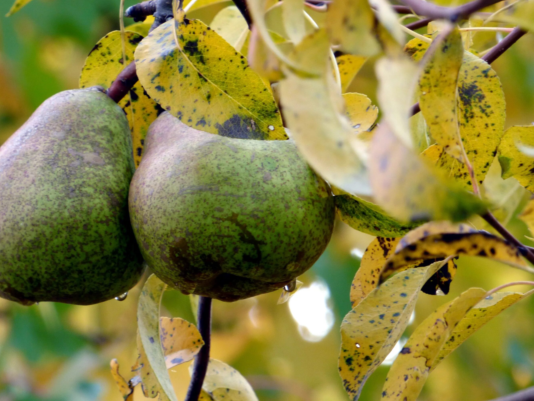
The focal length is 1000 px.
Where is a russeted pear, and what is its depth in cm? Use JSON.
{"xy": [56, 206], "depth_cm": 38.7}
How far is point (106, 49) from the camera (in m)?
0.45
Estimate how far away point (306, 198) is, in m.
0.37
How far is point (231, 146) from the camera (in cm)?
37.8
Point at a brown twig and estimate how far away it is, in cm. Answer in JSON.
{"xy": [123, 82], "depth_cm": 43.8}
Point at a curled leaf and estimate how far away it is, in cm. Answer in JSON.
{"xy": [206, 82], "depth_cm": 37.7}
